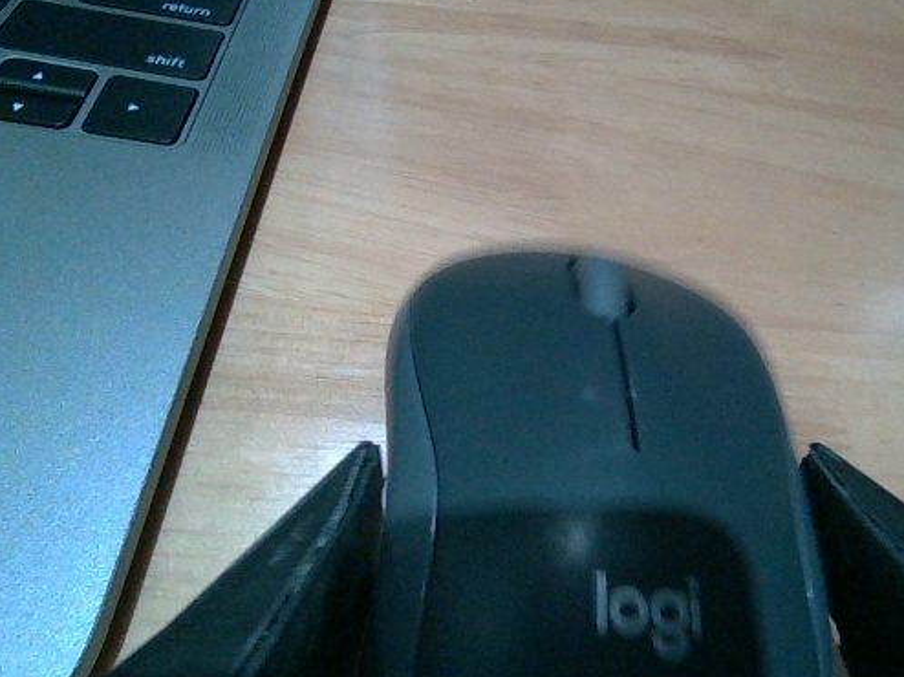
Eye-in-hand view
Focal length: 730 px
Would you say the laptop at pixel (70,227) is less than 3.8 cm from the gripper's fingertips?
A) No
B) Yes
A) No
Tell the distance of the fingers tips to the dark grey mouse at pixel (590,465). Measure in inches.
0.6 in
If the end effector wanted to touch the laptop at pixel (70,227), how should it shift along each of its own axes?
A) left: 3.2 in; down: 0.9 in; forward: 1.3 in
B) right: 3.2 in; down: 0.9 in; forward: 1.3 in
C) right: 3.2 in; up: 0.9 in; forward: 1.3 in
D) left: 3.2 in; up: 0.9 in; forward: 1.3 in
D) left: 3.2 in; up: 0.9 in; forward: 1.3 in
